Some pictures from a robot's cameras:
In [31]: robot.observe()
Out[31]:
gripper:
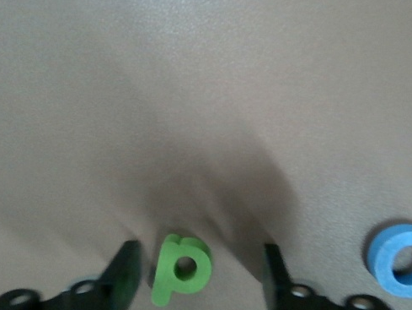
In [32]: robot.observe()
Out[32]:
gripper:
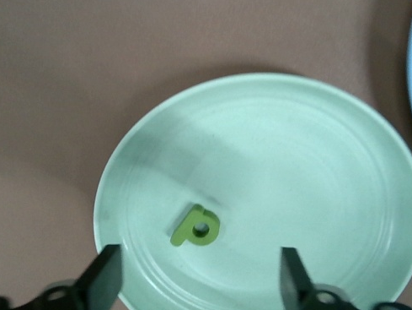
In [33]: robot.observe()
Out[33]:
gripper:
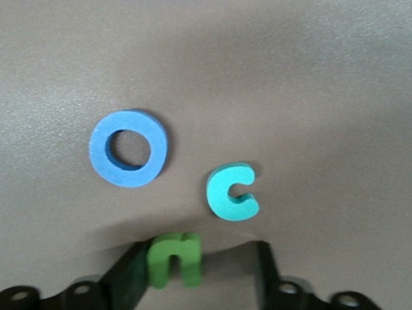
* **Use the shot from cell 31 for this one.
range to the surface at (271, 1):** 13.3cm
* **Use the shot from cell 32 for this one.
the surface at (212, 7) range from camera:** 17.7cm
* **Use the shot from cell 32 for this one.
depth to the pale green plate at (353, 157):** 19.2cm
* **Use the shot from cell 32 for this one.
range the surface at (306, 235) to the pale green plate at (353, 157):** 6.1cm
